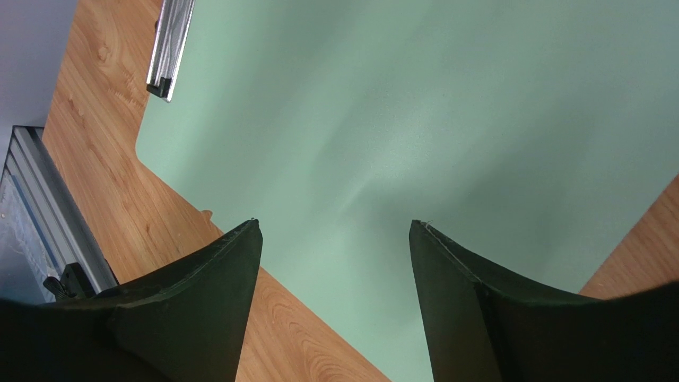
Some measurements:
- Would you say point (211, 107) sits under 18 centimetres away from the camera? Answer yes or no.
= No.
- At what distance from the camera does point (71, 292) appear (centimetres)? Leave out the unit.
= 38.3
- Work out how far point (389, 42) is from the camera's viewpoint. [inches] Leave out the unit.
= 6.7
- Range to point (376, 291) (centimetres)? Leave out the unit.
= 18.9
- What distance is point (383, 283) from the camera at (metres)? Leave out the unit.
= 0.186
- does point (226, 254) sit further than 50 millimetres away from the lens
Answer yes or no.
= Yes.
